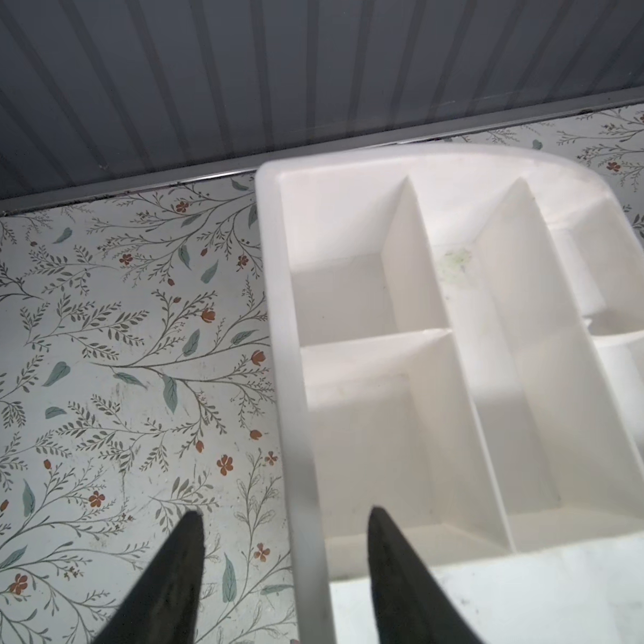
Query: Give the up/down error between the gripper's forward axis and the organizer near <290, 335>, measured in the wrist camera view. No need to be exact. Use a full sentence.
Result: In gripper coordinates, the vertical delta from the gripper's pointing axis to the organizer near <290, 335> is 3 cm up.
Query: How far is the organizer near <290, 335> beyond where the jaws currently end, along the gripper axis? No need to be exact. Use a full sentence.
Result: Ignoring sideways offset, the organizer near <290, 335> is ahead of the fingertips along the approach axis by 5 cm.
